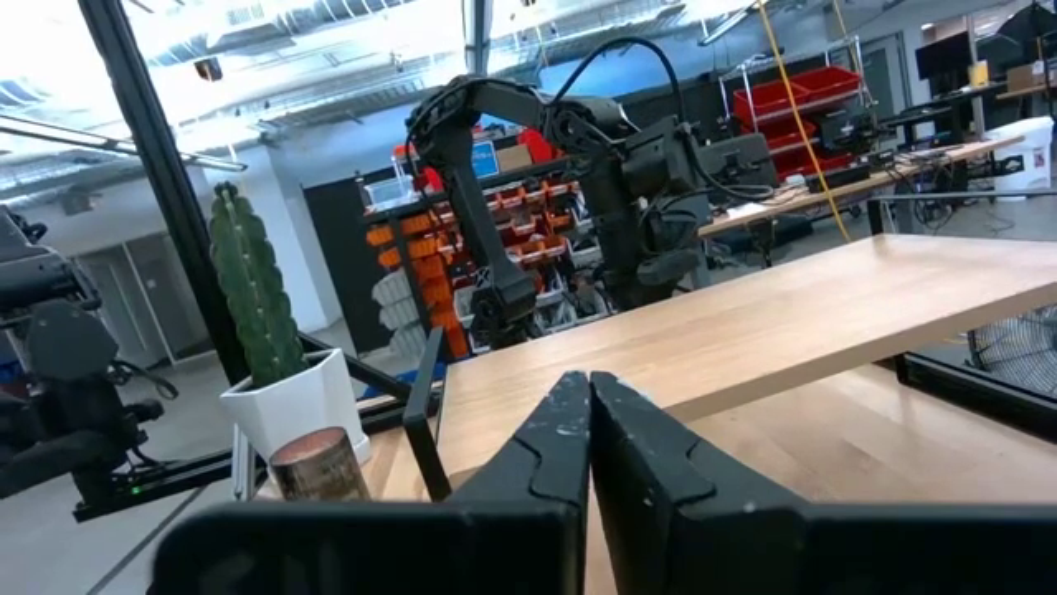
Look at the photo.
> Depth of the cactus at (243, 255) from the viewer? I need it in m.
0.612 metres.
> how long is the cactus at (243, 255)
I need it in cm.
23.7 centimetres.
